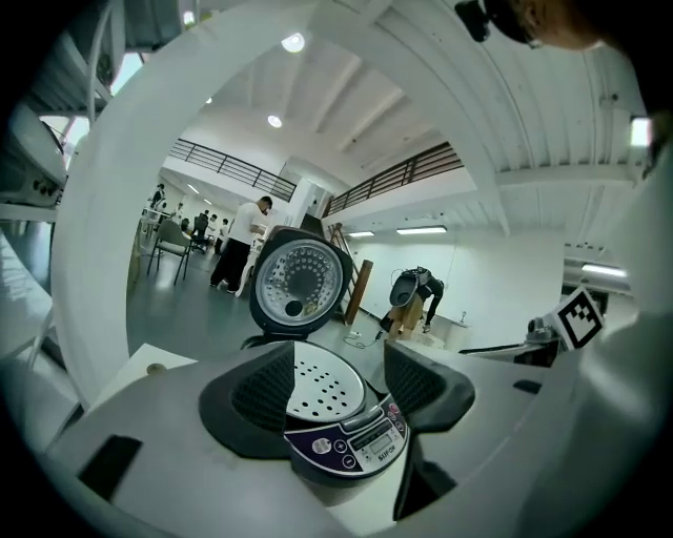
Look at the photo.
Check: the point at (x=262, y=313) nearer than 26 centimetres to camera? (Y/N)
N
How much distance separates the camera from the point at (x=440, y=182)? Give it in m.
1.984
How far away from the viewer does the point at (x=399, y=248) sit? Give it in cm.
398.6
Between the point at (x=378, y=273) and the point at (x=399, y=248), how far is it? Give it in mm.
898
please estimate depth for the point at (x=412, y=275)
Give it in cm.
177.4
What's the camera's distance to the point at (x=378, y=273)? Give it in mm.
4321
